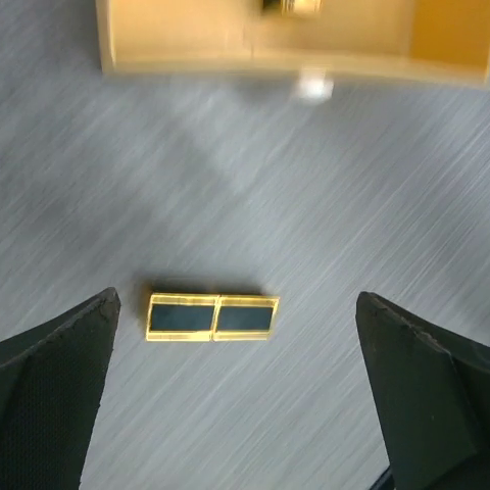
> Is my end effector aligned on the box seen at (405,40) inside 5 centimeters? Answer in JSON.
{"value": false}
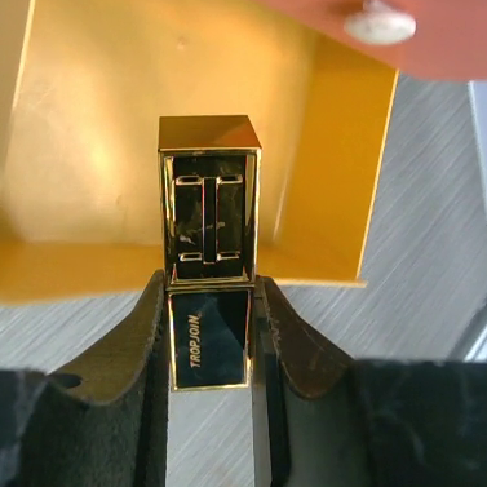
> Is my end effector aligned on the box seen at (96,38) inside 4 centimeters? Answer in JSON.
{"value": false}
